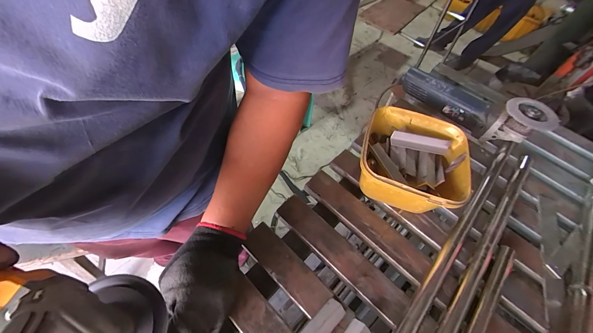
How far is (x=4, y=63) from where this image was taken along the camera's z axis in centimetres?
14.6

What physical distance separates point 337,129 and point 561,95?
43.74 inches

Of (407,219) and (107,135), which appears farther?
(407,219)

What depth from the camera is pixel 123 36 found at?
0.491 feet

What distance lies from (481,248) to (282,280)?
31.2cm

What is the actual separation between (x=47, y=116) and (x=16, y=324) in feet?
0.445

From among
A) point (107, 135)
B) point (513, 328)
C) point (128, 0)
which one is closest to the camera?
point (128, 0)

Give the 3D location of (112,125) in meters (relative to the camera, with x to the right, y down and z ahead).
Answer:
(-0.160, -0.036, 0.218)

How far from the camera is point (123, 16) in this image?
14.2cm

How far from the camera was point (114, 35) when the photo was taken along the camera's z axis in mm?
147

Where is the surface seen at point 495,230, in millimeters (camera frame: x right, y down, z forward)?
(320, 103, 404)

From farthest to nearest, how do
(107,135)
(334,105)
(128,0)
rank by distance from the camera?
1. (334,105)
2. (107,135)
3. (128,0)

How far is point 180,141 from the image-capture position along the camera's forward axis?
0.277 meters

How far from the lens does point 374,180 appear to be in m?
0.383

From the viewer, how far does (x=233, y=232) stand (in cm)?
35.4

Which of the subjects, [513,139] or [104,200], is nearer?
[104,200]

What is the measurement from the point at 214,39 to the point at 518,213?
1.808ft

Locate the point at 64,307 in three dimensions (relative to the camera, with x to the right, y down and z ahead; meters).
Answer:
(-0.168, 0.102, 0.181)

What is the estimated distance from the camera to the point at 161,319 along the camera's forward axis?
24.1 cm

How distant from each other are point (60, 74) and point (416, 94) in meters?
0.635

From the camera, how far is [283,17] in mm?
215

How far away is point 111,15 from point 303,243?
375 mm
